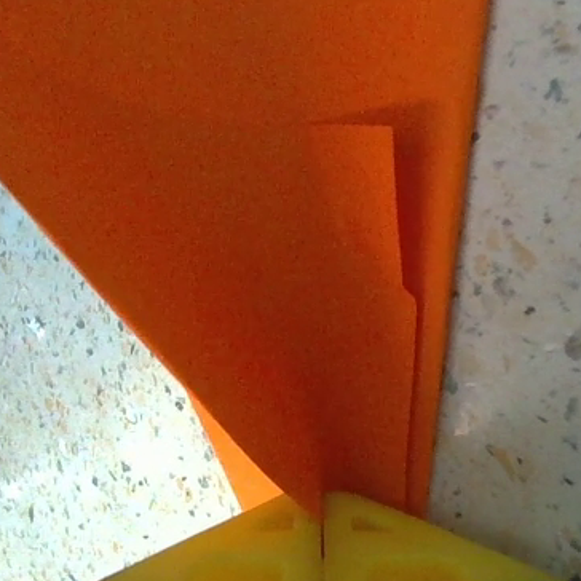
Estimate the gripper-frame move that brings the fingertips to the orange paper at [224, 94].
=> Left by 0.016m, then up by 0.057m, then forward by 0.034m.
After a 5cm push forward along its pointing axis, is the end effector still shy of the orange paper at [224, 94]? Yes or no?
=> No.
